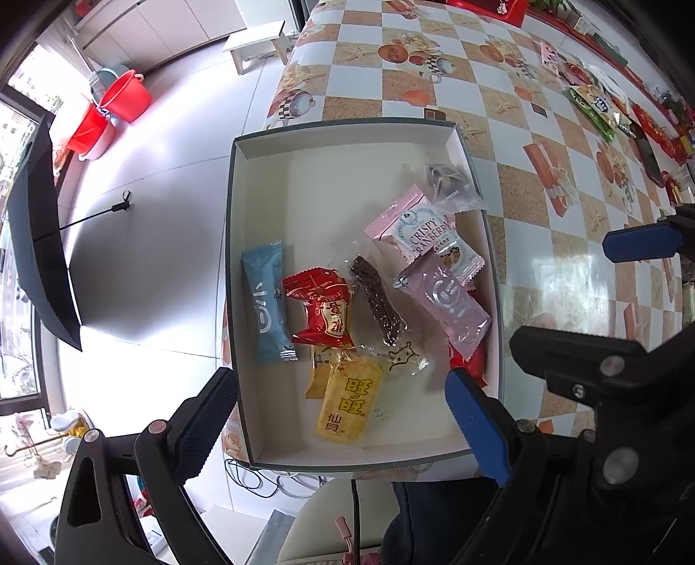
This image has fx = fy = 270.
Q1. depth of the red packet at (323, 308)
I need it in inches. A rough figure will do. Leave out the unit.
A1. 7

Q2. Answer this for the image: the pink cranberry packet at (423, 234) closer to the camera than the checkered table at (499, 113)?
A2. yes

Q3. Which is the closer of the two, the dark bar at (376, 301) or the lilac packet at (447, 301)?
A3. lilac packet

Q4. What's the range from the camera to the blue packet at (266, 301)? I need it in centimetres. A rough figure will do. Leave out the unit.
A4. 20

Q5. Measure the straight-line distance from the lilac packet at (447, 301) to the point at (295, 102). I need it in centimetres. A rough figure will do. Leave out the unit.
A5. 26

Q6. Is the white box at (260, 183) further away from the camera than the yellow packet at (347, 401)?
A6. yes

